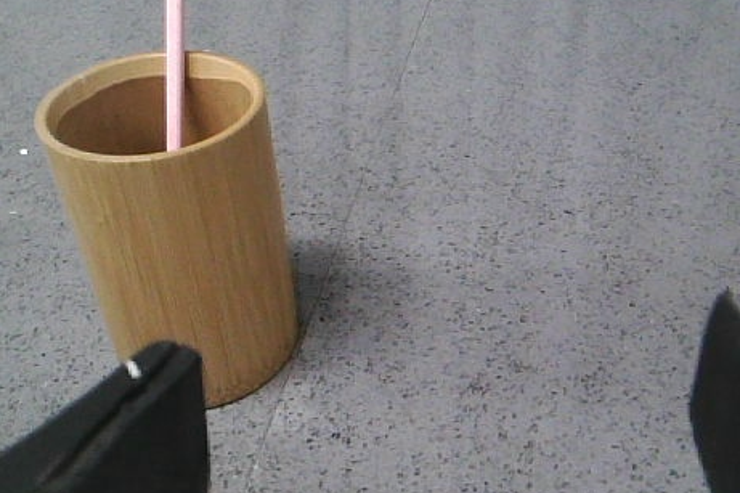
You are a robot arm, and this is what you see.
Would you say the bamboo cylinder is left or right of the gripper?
left
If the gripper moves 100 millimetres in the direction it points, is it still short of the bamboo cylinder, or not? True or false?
true
